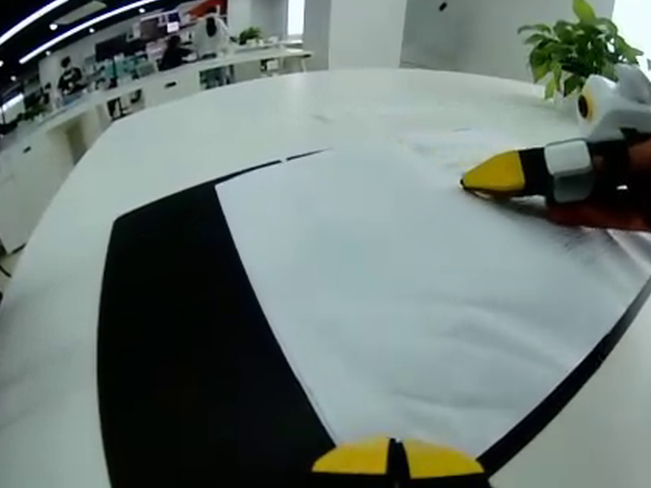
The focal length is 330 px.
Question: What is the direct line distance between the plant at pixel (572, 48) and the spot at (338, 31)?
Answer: 88.9 inches

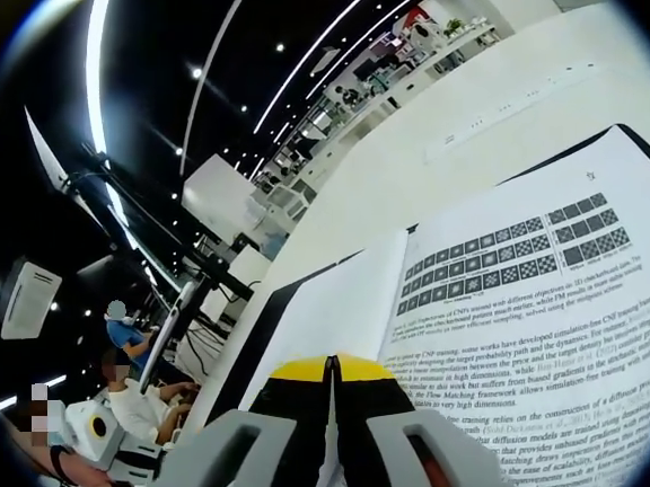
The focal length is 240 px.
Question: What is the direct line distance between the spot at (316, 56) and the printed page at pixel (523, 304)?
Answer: 251.4 inches

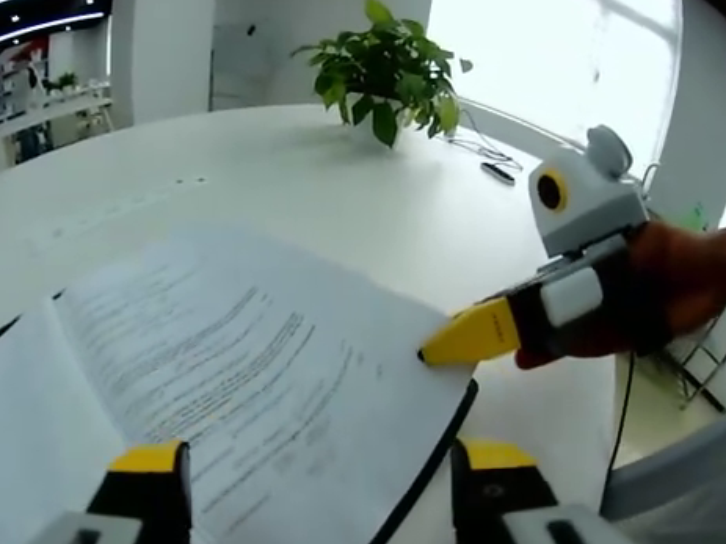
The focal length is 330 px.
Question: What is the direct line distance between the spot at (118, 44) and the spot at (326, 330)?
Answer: 118.5 inches

